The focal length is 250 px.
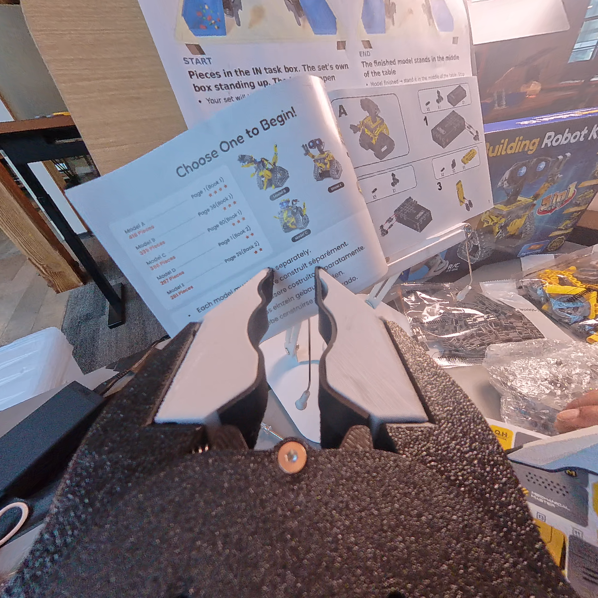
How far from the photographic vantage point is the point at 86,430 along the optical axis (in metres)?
0.287

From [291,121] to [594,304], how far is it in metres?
0.444

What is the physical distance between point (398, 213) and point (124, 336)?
1704 millimetres

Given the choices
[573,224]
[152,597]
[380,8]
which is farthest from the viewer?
[573,224]

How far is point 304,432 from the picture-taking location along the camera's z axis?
266 mm

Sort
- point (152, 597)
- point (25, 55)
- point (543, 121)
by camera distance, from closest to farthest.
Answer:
point (152, 597) → point (543, 121) → point (25, 55)

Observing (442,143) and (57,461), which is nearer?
(442,143)

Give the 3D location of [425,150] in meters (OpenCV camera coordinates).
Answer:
(0.111, -0.130, 0.221)

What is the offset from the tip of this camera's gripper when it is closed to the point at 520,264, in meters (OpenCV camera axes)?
(0.405, -0.048, 0.307)

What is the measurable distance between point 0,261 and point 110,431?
4.033m

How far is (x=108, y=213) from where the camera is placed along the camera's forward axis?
12.7 centimetres

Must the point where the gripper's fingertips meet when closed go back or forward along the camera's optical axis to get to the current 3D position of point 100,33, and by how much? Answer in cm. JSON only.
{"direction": "back", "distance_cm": 2.4}

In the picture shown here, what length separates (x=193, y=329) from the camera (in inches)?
3.61

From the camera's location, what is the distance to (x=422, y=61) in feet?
0.709

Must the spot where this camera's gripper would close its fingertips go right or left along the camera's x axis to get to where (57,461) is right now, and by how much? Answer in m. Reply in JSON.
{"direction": "left", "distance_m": 0.256}

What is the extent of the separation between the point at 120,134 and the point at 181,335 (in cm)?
12.7

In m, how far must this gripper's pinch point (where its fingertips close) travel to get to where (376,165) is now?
0.120

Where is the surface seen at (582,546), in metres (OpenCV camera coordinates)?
(0.188, 0.164, 0.167)

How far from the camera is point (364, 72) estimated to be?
0.637 feet

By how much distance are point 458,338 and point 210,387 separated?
0.350m

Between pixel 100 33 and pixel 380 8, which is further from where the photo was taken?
pixel 380 8

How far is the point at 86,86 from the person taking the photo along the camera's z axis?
5.09 inches

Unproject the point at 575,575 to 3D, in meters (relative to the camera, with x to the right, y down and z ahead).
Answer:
(0.186, 0.186, 0.169)

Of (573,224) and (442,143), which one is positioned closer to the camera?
(442,143)

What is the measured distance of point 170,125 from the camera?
0.145 m

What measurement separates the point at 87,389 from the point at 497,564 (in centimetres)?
40.4

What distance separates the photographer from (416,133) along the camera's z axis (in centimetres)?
21.4
